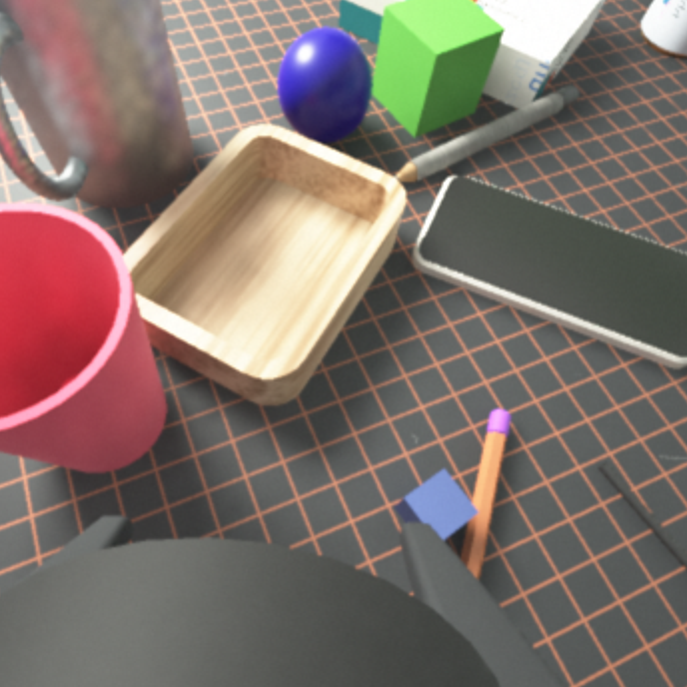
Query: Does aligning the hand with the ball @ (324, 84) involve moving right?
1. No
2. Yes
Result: 2. Yes
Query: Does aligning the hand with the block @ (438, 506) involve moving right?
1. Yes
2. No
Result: 1. Yes
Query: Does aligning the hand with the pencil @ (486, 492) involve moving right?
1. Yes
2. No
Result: 1. Yes
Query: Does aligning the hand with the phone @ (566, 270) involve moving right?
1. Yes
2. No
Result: 1. Yes
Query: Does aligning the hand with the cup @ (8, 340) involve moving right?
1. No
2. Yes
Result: 1. No
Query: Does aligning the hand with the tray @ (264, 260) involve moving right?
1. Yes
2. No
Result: 2. No
